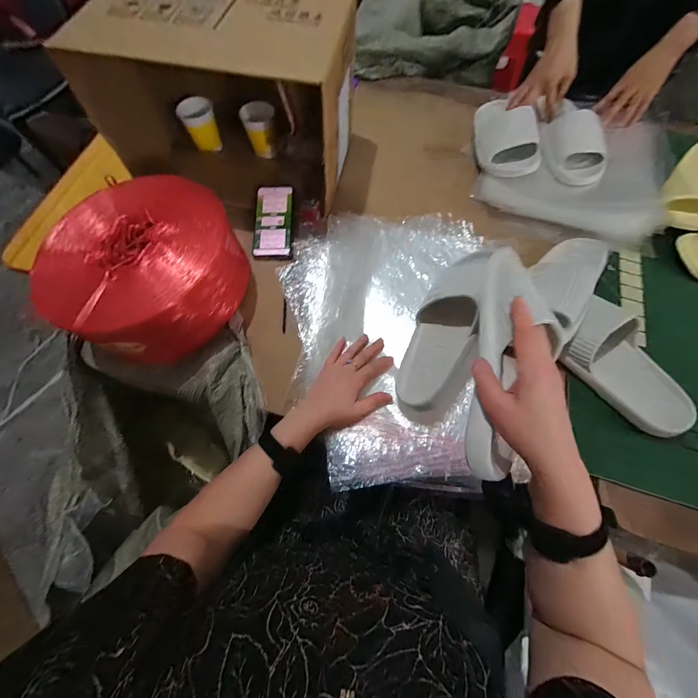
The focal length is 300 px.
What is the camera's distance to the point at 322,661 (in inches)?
7.94

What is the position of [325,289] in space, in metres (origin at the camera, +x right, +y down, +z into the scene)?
(-0.041, -0.105, 0.536)

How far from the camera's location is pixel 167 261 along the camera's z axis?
44.4cm

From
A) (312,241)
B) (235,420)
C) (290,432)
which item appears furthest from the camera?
(312,241)

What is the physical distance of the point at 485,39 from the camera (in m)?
0.861

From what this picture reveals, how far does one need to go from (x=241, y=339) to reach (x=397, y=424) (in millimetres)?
292

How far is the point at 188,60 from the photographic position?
42.4cm

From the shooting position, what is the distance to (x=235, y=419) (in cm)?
46.8

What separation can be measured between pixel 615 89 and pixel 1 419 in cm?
222.0

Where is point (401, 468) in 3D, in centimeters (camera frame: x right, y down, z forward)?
(7.6, 17.5, 44.1)

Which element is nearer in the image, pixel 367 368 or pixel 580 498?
pixel 580 498

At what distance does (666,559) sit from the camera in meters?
0.588

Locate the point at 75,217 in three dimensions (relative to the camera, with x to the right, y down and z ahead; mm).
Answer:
(-411, -197, 453)

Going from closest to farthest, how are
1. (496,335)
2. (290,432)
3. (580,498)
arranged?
(580,498), (496,335), (290,432)

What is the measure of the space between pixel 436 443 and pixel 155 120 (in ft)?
2.862

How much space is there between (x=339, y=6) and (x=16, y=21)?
227.0 cm

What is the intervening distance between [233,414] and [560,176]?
81.2cm

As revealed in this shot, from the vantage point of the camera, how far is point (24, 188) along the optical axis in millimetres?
1528

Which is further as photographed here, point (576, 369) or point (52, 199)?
point (52, 199)

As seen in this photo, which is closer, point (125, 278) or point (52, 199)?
point (125, 278)

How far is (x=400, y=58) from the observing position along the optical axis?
827 mm

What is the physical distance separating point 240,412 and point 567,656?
1.501ft

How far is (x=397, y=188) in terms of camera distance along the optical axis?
2.189 feet
